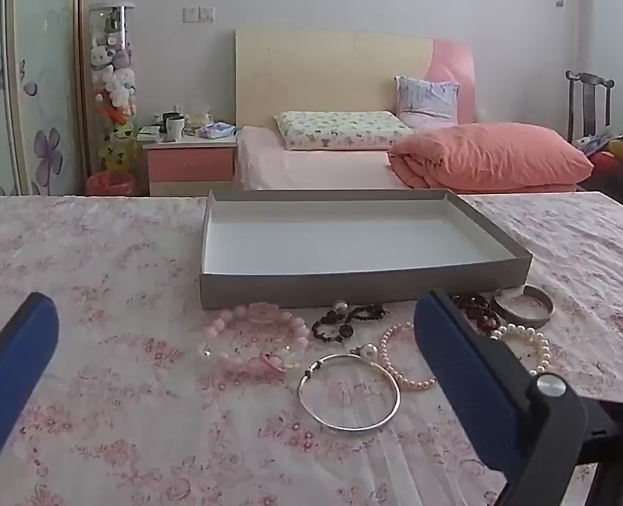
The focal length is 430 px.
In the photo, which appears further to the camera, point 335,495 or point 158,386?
point 158,386

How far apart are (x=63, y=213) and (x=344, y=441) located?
18.01 inches

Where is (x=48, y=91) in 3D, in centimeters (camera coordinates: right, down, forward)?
(-117.1, -69.9, 156.9)

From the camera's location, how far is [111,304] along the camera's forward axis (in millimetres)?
342

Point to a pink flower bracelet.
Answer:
(254,338)

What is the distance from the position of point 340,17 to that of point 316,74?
0.38 m

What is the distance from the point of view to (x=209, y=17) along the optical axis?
2013 mm

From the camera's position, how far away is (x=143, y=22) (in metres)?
1.94

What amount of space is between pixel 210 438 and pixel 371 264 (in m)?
0.26

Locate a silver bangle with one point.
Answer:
[348,392]

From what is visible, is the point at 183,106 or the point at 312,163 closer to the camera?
the point at 312,163

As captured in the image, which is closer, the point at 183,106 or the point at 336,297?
the point at 336,297

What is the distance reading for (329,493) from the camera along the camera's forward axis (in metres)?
0.21

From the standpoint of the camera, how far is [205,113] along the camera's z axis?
2.17 meters

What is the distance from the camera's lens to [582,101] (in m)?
2.29

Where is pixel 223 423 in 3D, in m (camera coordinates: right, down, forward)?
(-0.050, 0.107, 0.249)

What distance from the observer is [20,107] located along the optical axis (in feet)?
4.20

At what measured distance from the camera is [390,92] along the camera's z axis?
233.0 centimetres

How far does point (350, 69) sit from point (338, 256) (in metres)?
2.06

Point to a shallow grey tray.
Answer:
[350,289]
